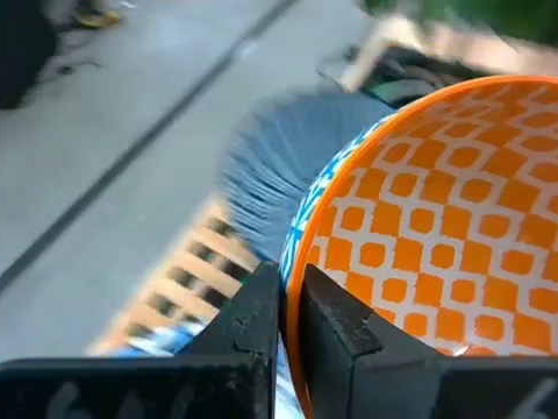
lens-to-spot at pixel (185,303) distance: 0.9 feet
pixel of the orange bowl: (470,221)
